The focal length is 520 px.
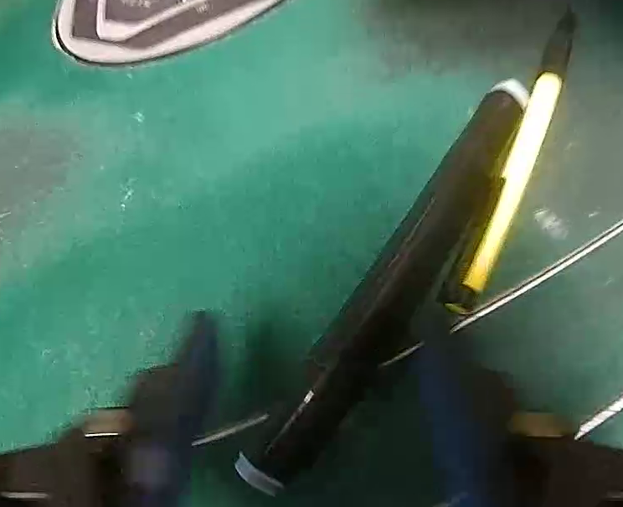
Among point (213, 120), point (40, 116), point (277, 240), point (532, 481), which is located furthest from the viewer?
point (40, 116)

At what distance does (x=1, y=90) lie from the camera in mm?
259

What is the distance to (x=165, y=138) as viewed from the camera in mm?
204

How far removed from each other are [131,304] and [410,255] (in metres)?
0.099

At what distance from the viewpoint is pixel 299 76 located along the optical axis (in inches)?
7.91

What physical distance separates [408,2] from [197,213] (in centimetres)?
13.0

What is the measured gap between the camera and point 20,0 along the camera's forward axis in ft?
1.017

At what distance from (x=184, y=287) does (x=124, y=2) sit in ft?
0.632

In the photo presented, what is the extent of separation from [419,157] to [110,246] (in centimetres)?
12.0

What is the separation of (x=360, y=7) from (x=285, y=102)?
2.43 inches

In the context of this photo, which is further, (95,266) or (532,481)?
(95,266)

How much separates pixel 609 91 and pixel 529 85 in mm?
32

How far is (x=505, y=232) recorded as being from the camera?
0.490 ft

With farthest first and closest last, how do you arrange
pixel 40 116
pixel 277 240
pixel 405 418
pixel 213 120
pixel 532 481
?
pixel 40 116 > pixel 213 120 > pixel 277 240 > pixel 405 418 > pixel 532 481

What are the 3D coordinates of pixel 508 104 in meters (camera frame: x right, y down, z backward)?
(0.065, -0.048, -0.156)

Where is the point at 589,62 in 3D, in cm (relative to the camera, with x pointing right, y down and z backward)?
(11.0, -7.2, -17.1)

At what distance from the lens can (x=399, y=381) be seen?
142 mm

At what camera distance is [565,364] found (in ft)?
0.432

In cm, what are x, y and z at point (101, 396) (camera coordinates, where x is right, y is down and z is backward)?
(-7.1, 5.1, -16.2)

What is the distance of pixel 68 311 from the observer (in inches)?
7.07

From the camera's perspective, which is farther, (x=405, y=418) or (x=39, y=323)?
(x=39, y=323)

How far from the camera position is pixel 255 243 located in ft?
0.566

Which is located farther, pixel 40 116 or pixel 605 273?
pixel 40 116
